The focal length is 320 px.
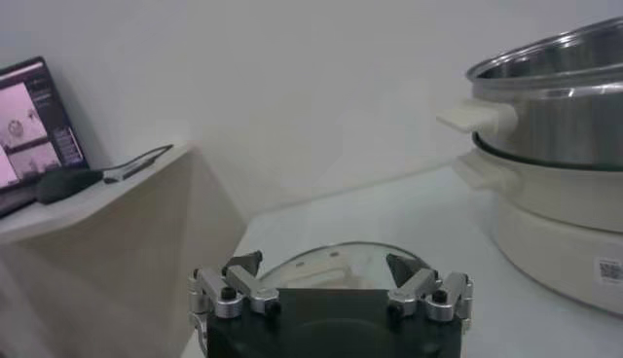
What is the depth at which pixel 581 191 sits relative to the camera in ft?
0.811

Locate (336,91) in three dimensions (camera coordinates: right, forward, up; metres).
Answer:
(0.047, 0.645, 0.178)

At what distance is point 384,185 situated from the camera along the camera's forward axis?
67.5cm

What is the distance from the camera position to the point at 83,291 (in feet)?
2.924

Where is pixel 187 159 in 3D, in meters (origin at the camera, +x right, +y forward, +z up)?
(-0.284, 0.722, 0.049)

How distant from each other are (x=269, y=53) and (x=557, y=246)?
1.825 feet

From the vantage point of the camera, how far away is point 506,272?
37.1 cm

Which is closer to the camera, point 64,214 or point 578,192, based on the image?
point 578,192

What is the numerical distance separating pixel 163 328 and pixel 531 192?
98.2 centimetres

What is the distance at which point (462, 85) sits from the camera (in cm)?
61.9

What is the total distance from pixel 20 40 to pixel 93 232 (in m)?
0.457

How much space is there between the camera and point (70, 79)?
686 mm

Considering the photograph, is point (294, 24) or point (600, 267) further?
point (294, 24)

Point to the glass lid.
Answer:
(326, 268)

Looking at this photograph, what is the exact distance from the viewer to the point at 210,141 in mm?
704

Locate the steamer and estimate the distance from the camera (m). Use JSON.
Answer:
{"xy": [560, 126], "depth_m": 0.238}

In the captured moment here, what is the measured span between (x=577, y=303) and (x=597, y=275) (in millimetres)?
59

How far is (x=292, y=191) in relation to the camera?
0.728 meters

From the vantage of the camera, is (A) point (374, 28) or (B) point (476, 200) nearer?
(B) point (476, 200)
